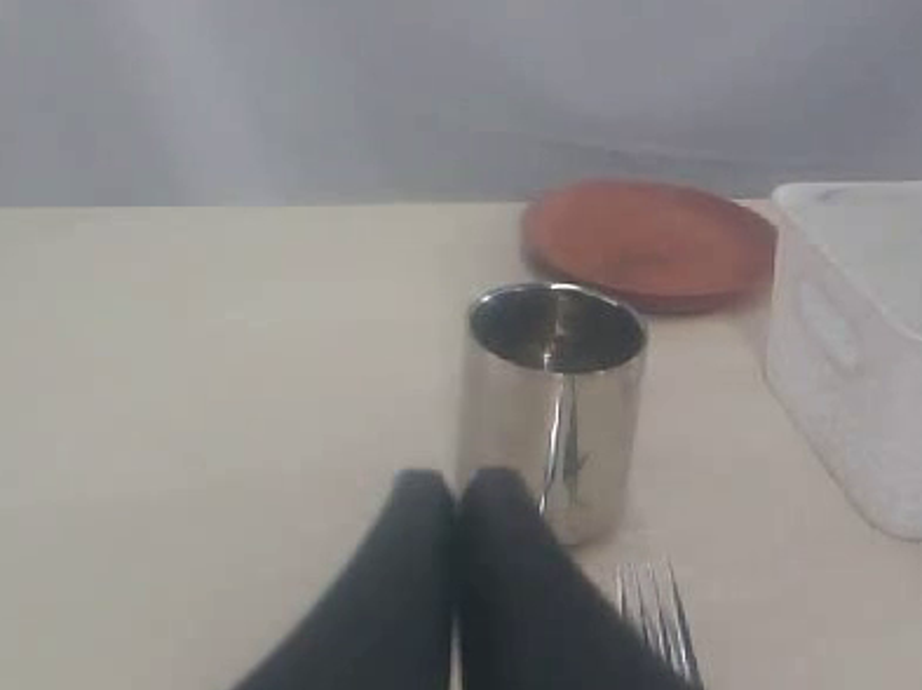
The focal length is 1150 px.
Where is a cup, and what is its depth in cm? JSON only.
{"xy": [557, 402], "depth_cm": 39.8}
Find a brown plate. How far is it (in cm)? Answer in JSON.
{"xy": [651, 242], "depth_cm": 69.5}
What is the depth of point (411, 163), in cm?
111.2
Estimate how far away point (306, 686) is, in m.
0.073
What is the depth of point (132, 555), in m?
0.427
